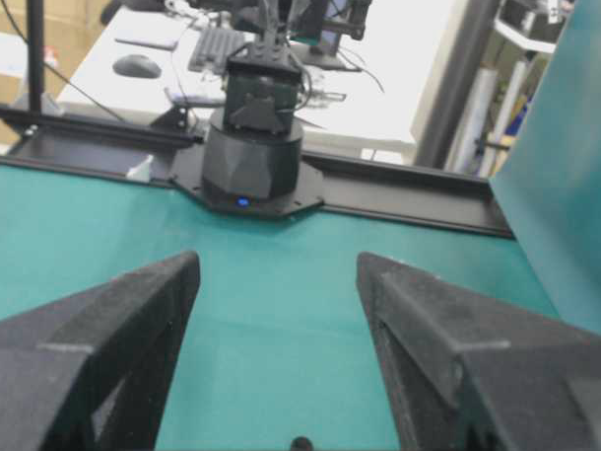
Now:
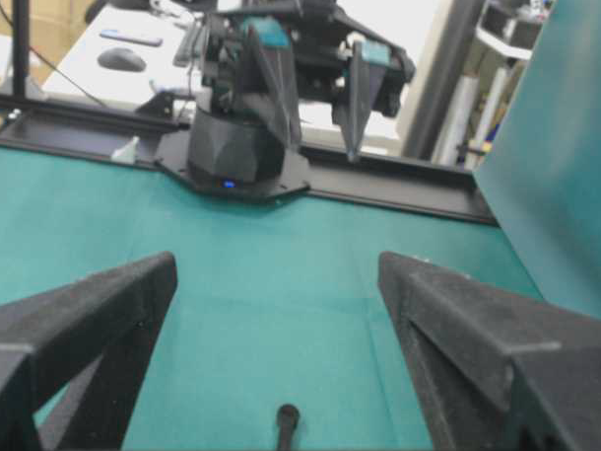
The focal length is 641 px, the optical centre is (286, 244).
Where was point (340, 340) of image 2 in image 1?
[354, 367]
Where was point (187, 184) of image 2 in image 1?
[202, 202]
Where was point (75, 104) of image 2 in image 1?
[91, 118]
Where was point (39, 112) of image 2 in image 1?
[56, 127]
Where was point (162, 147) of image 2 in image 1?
[176, 164]
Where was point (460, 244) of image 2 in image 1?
[476, 258]
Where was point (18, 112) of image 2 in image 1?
[34, 128]
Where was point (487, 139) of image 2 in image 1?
[506, 133]
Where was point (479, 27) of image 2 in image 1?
[497, 18]
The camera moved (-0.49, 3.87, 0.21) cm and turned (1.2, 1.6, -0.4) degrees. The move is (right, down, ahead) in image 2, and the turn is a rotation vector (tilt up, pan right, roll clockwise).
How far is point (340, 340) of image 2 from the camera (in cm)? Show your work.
In image 1: (354, 367)
Lens distortion: small
With the camera's turn undone = (354, 367) rotated by (-1.2, -1.6, 0.4) degrees = (335, 381)
Disparity in y = 381 - 340 = 41 px
Pixels from centre = 381 - 244 = 137 px
Depth = (focal length * move down - pixels from centre * move ahead) / disparity = (641 * 3.87 - 137 * 0.21) / 41 = (2480.67 - 28.77) / 41 = 2451.9 / 41 = 59.8 cm
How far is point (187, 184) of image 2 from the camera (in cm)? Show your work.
In image 1: (202, 202)
Lens distortion: small
With the camera's turn undone = (202, 202) rotated by (-1.2, -1.6, 0.4) degrees = (184, 215)
Disparity in y = 215 - 184 = 31 px
Pixels from centre = 215 - 244 = -29 px
Depth = (focal length * move down - pixels from centre * move ahead) / disparity = (641 * 3.87 - (-29) * 0.21) / 31 = (2480.67 - (-6.09)) / 31 = 2486.76 / 31 = 80.2 cm
